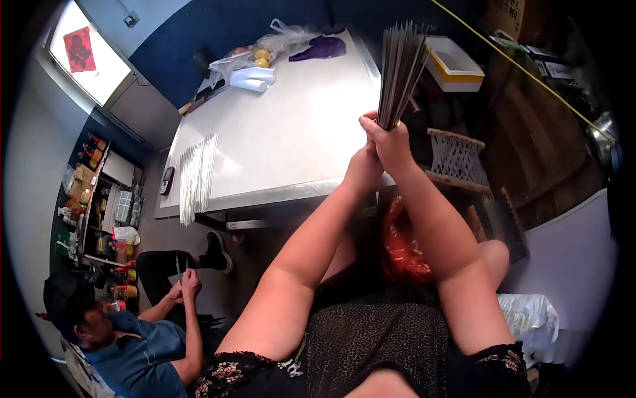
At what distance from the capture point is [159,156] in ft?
5.124

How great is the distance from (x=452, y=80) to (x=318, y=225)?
869mm

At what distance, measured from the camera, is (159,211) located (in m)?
0.595

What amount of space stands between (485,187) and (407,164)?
1.925ft

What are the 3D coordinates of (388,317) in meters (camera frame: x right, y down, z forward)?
(0.111, 0.188, 0.251)

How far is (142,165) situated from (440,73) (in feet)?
8.238

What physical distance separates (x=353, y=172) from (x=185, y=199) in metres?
0.526

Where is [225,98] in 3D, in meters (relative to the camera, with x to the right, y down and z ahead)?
(-0.367, -0.383, 0.711)

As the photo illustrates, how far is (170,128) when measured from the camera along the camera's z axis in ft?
5.026

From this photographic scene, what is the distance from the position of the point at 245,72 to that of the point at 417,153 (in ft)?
3.119

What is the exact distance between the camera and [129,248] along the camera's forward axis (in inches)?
45.65

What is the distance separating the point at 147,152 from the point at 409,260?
2.260 metres

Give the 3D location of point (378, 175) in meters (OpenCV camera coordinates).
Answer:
(0.124, -0.034, 0.382)

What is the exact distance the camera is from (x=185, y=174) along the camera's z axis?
0.608m

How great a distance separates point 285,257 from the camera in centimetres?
31.1

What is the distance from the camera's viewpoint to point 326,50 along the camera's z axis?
0.645 meters

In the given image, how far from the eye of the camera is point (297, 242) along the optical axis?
323 millimetres

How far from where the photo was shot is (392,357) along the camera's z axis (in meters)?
0.184
